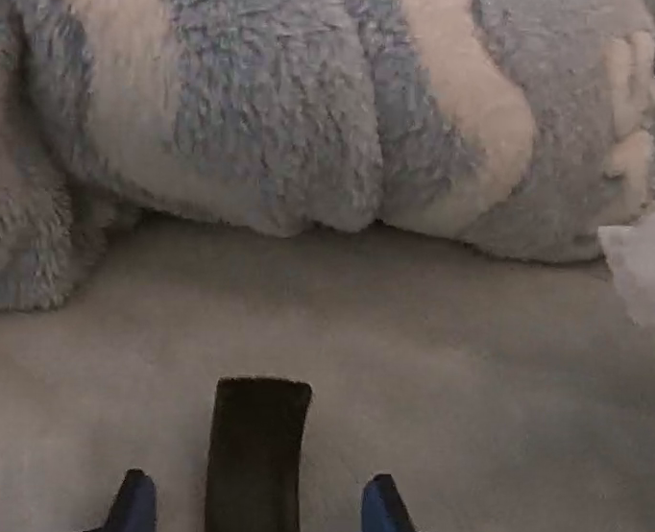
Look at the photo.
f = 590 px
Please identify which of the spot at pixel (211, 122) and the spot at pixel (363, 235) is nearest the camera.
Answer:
the spot at pixel (211, 122)
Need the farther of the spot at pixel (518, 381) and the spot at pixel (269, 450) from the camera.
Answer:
the spot at pixel (518, 381)
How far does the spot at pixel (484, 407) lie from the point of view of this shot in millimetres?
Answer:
151 millimetres
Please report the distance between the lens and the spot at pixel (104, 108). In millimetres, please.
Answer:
111 millimetres
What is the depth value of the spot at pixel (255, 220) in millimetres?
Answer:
153 millimetres
